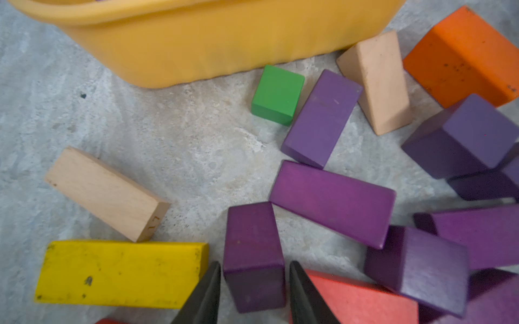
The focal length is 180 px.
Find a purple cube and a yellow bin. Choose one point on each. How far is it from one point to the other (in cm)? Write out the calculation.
Purple cube: pixel (312, 137), depth ≈ 11.3 cm
Yellow bin: pixel (165, 43), depth ≈ 9.7 cm
Offset in the image plane ≈ 9.6 cm
Depth offset = 11.3 - 9.7 = 1.6 cm
Straight-line distance = √(offset in the image plane² + depth offset²) = √(9.6² + 1.6²) = 9.7 cm
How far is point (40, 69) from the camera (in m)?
0.151
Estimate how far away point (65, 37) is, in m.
0.158
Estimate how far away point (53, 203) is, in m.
0.124
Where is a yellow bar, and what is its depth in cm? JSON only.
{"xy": [92, 272], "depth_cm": 10.0}
